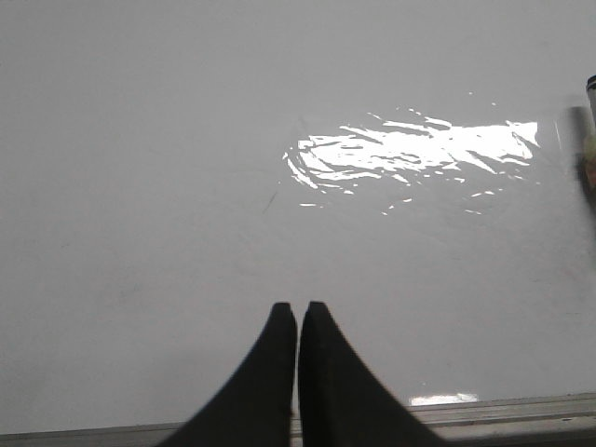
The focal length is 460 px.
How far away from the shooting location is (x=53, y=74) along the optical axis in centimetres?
32.7

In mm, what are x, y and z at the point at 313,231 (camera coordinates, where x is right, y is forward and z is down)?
(9, 290, 17)

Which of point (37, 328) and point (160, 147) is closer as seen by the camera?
point (37, 328)

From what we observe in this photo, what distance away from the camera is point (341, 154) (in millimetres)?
312

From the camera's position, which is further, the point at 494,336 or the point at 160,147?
the point at 160,147

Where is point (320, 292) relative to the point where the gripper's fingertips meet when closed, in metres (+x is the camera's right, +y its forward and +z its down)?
(0.014, 0.159, 0.020)

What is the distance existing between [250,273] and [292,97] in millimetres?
131

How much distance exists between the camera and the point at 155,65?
1.094 feet

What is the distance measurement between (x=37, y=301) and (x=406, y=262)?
0.219 m

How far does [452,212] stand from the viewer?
298mm

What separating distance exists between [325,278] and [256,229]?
0.053 m

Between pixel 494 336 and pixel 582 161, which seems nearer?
pixel 494 336

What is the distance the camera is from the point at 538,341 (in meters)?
0.269

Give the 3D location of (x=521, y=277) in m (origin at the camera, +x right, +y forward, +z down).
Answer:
(0.136, 0.283, 0.044)

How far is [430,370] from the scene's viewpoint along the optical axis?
0.262 meters

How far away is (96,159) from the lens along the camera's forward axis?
0.993ft

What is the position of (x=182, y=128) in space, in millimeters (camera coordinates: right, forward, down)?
(-79, 315, -53)

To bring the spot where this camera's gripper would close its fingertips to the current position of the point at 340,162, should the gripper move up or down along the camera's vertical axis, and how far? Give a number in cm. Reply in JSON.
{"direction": "up", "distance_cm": 6.2}

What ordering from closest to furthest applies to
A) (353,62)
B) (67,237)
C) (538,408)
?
(538,408) → (67,237) → (353,62)

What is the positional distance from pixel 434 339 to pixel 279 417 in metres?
0.222

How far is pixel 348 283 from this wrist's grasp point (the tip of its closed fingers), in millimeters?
165

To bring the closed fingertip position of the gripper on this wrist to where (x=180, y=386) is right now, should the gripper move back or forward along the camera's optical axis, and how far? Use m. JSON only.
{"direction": "forward", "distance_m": 0.138}

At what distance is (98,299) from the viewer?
0.269 meters

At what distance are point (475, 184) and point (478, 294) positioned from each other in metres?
0.073

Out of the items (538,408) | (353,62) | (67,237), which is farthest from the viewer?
(353,62)

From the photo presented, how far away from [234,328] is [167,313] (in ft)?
0.131

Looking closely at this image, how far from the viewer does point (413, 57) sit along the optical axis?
0.345m
